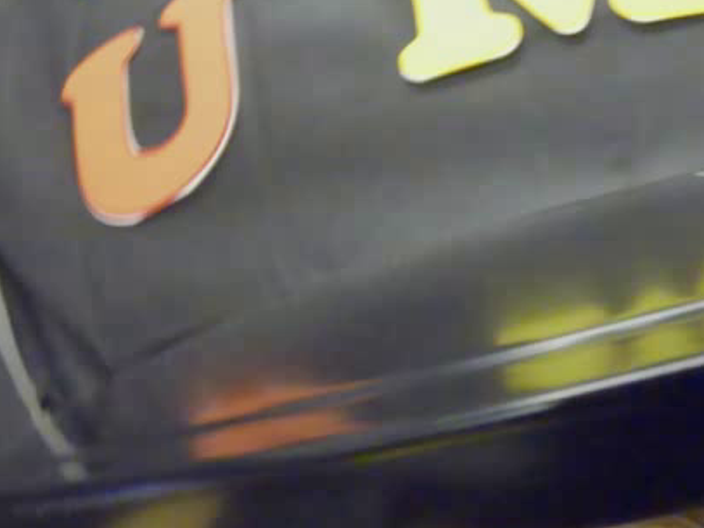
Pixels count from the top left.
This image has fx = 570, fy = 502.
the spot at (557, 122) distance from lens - 18.4 in
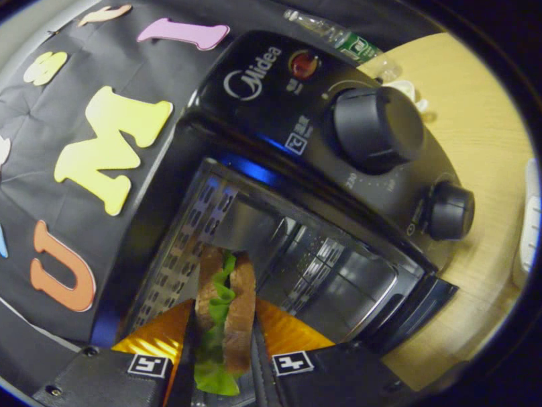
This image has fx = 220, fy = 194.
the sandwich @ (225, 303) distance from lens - 4.2 in
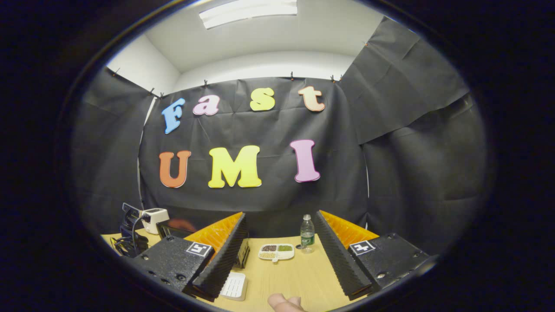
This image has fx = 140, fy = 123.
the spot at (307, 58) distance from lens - 61.5 in
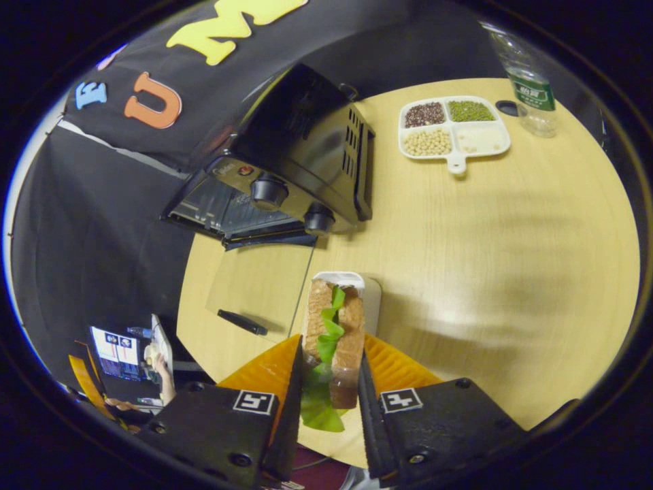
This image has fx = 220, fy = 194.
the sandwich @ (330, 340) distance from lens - 4.4 in
